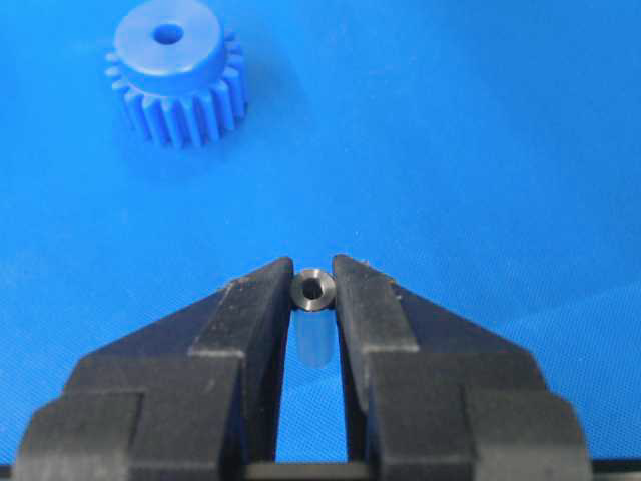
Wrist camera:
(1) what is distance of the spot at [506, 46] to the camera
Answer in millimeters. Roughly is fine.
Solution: 347
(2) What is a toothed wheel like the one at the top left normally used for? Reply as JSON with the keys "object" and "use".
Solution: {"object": "gear", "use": "transmitting rotation by meshing with other toothed parts"}
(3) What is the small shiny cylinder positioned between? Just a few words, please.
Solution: the two black gripper fingers
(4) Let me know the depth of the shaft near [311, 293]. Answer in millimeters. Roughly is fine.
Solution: 156
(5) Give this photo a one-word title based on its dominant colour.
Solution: Blue
